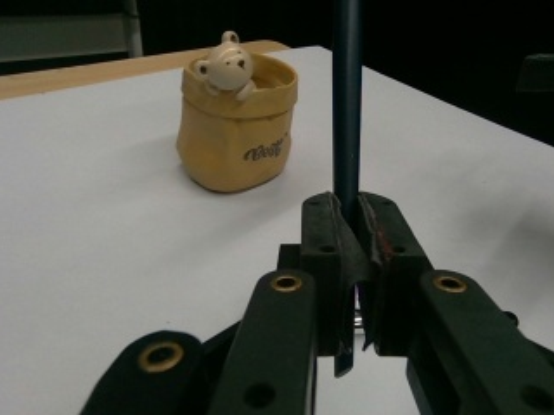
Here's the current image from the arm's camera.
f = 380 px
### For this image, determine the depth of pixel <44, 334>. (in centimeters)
18.2 cm

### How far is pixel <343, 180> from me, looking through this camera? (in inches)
3.4 in

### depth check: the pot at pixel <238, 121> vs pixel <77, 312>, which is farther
The pot at pixel <238, 121>

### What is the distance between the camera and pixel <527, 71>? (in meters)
0.240 m

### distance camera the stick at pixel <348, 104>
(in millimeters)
84 mm

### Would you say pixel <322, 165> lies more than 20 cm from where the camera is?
Yes

